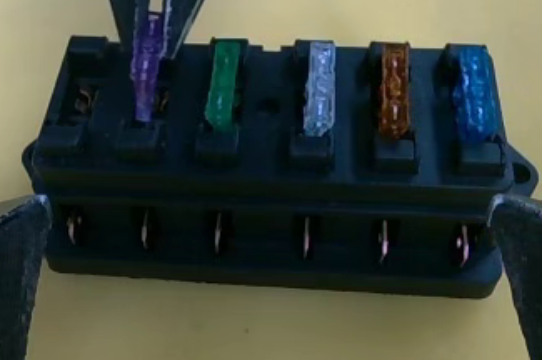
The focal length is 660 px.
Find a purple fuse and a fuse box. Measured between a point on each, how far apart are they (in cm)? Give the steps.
Purple fuse: at (147, 57), depth ≈ 12.2 cm
Fuse box: at (317, 165), depth ≈ 11.9 cm
Offset in the image plane ≈ 3.7 cm
Depth offset = 12.2 - 11.9 = 0.3 cm
Distance = √(offset in the image plane² + depth offset²) = √(3.7² + 0.3²) = 3.7 cm
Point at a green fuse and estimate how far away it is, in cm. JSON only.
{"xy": [229, 50], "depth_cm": 12.9}
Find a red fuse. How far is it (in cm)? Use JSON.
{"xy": [396, 120], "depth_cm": 12.0}
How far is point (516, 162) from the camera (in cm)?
13.4
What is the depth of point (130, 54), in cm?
12.3
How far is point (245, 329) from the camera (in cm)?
13.2
